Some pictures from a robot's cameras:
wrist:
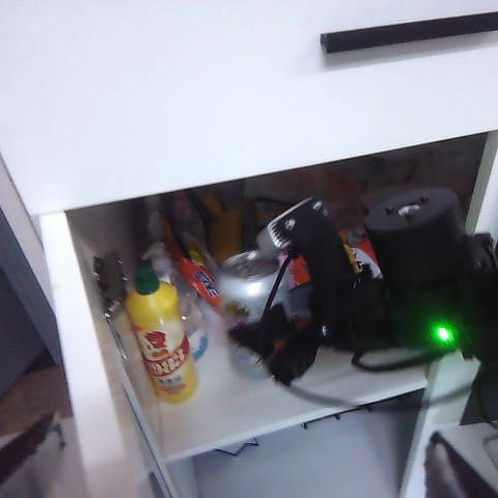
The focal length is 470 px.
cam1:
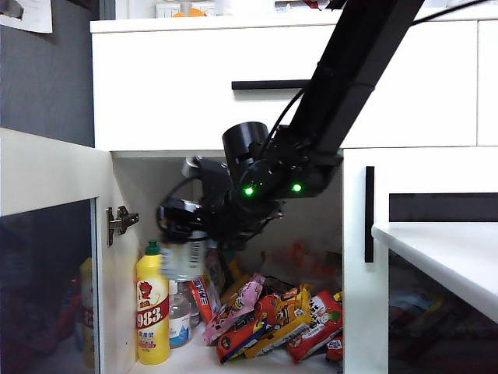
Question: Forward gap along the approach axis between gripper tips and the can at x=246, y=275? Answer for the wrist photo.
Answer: ~28.1 cm

